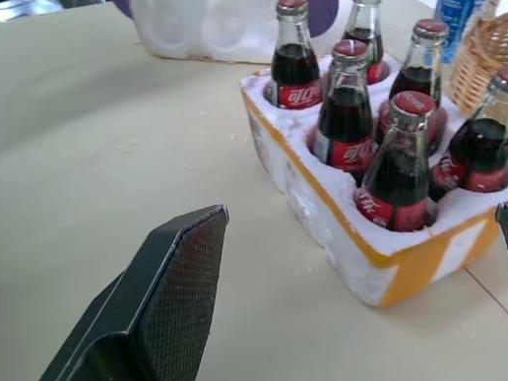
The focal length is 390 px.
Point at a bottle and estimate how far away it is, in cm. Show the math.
Position in the image: (392, 199)
Edges: (391, 230), (399, 93)
Size in pixels = sqrt((399 - 391)^2 + (230 - 93)^2) = 137 px
Actual size: about 9.6 cm
Distance = focal length * actual size / size in pixels = 390 * 9.6 / 137 = 27.3 cm
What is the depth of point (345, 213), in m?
0.29
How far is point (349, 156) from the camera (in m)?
0.32
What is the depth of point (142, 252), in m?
0.07
